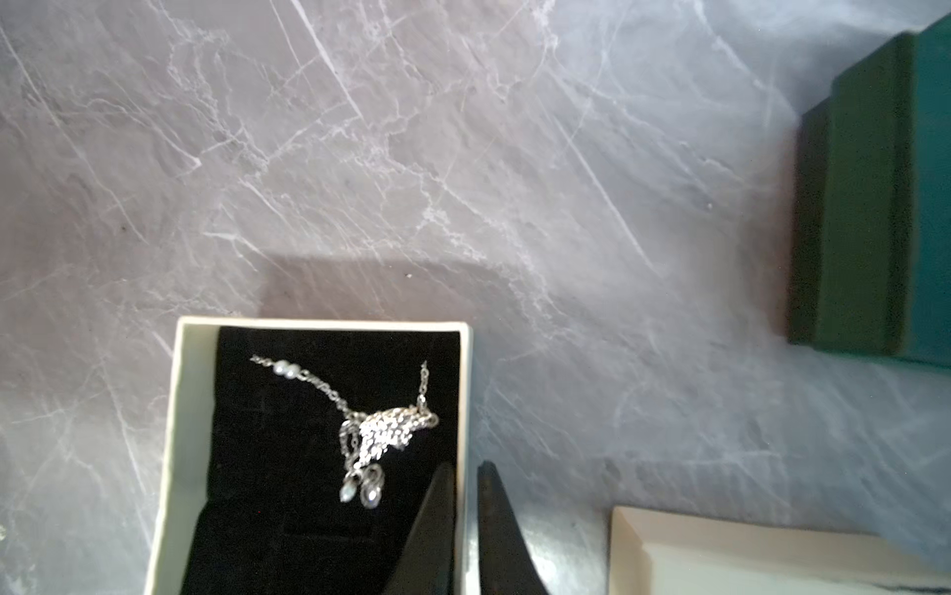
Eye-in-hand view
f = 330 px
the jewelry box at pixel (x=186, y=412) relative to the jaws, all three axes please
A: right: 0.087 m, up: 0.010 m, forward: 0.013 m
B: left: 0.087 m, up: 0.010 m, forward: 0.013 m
B
